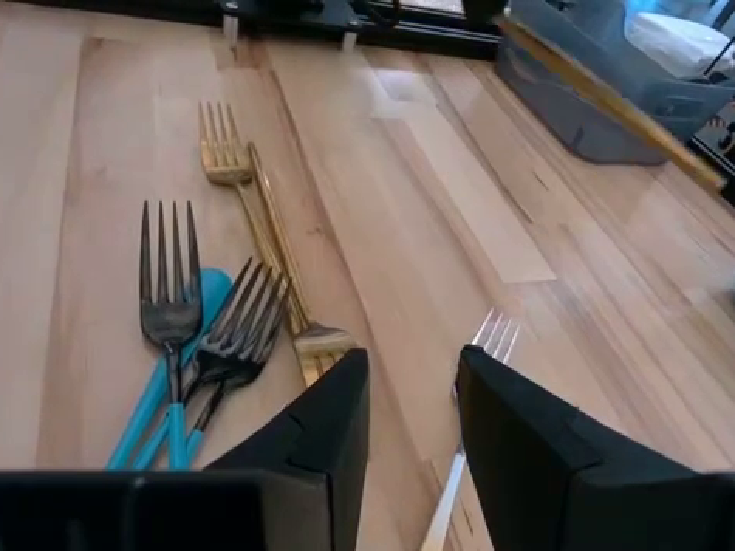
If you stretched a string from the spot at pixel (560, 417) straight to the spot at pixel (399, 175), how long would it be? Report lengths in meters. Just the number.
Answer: 0.287
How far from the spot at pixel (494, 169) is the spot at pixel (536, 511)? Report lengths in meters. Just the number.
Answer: 0.344
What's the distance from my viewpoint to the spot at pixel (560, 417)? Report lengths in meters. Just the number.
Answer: 0.073
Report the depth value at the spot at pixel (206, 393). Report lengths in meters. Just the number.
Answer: 0.200
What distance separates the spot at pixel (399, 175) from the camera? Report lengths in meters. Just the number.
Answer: 0.346
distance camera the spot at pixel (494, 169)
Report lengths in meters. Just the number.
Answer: 0.385
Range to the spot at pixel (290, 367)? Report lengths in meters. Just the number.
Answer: 0.221
